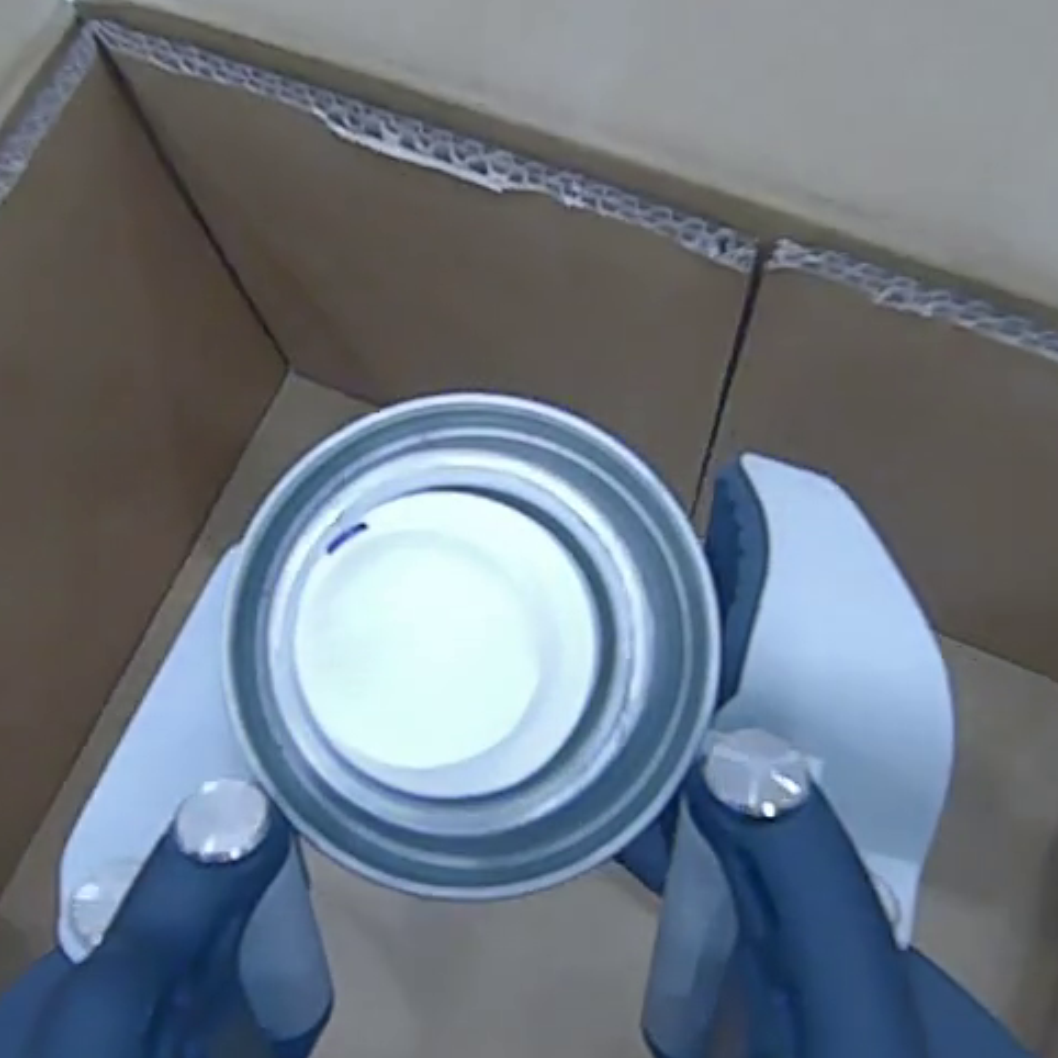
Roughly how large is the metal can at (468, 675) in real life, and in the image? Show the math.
Physical size ~ 4.3 cm
Opposite edges: (439, 893), (507, 397)
Size in pixels = sqrt((507 - 439)**2 + (893 - 397)**2) = 501 px
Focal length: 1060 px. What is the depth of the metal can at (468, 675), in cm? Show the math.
Distance from the camera = focal length * physical size / size in pixels = 1060 * 4.3 / 501 = 9.1 cm
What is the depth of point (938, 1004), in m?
0.079
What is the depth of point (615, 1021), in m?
0.289
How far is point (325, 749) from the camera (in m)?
0.092
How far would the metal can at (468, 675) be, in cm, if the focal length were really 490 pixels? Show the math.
Distance from the camera = focal length * physical size / size in pixels = 490 * 4.3 / 501 = 4.2 cm
